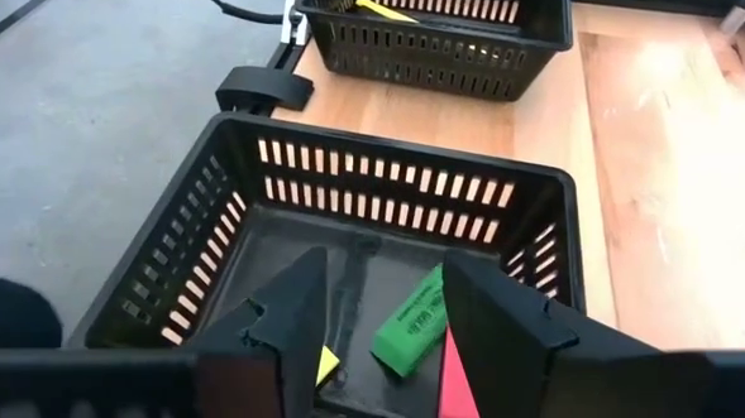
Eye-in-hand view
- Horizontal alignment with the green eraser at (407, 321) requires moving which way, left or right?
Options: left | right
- right
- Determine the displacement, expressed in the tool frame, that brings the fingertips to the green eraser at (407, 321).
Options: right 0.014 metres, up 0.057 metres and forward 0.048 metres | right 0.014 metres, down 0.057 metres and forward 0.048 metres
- right 0.014 metres, down 0.057 metres and forward 0.048 metres
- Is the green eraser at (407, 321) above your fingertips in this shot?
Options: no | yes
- no
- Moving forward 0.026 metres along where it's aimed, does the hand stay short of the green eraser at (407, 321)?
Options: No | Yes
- Yes
